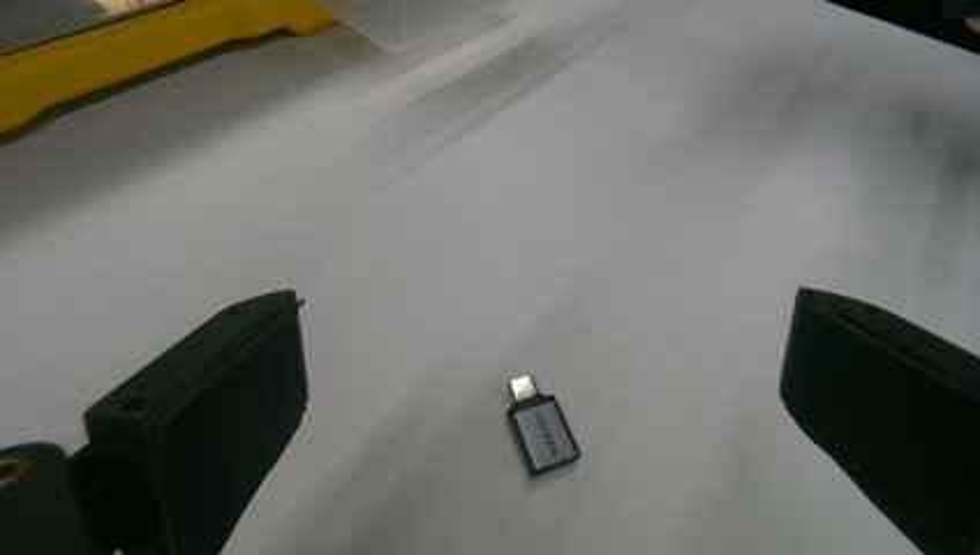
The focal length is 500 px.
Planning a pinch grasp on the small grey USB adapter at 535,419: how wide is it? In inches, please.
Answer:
The physical width of the small grey USB adapter at 535,419 comes out to 0.5 inches.
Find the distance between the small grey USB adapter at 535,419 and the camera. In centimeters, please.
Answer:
Along the camera's viewing axis, the small grey USB adapter at 535,419 is 13.9 centimeters out.
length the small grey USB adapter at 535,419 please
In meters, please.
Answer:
A ruler laid along the small grey USB adapter at 535,419 would read about 0.028 meters.
